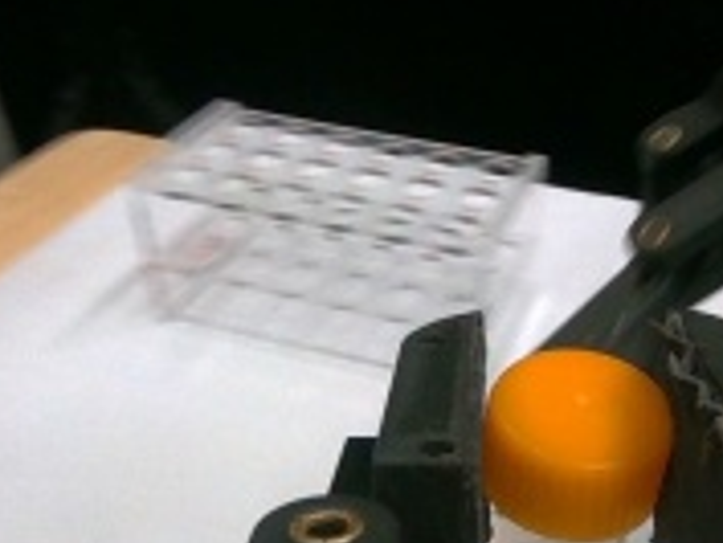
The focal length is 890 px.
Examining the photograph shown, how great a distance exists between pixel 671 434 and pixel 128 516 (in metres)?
0.269

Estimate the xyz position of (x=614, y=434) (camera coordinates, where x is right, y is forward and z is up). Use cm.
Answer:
(2.6, 8.6, -1.6)

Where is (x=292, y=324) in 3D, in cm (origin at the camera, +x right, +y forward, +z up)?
(-2.9, 40.4, -2.4)

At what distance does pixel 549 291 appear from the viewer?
1.388ft

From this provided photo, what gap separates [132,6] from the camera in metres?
1.394

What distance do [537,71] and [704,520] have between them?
0.930 metres

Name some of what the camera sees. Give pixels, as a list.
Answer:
- clear plastic tube (573, 447)
- clear plastic rack (328, 218)

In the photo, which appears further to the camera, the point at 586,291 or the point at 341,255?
the point at 586,291

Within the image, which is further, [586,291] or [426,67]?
[426,67]

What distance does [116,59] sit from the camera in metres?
1.498

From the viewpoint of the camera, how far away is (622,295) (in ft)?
0.508

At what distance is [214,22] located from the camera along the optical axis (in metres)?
1.273

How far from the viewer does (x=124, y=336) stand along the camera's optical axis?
16.11 inches

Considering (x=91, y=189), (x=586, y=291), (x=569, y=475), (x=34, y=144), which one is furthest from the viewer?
(x=34, y=144)

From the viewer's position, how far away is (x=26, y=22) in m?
1.431

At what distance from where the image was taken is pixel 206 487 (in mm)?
331

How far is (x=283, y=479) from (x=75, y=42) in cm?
127.4

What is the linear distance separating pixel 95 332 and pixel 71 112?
3.911 feet
